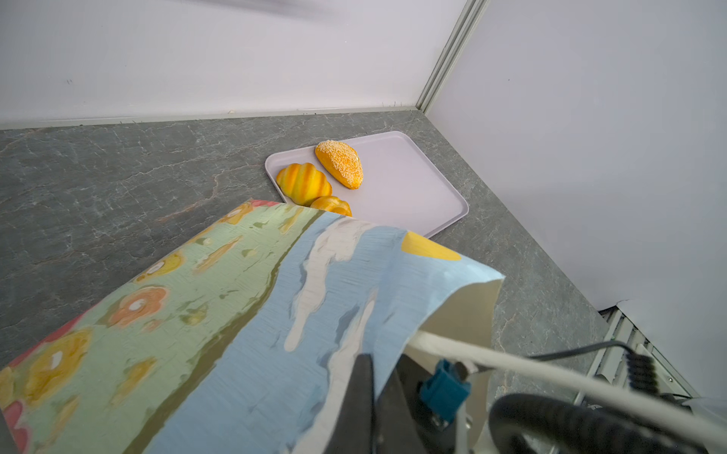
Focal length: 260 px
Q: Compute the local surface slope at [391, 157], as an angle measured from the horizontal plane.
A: 1 deg
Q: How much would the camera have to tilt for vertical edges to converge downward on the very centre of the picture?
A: 41 deg
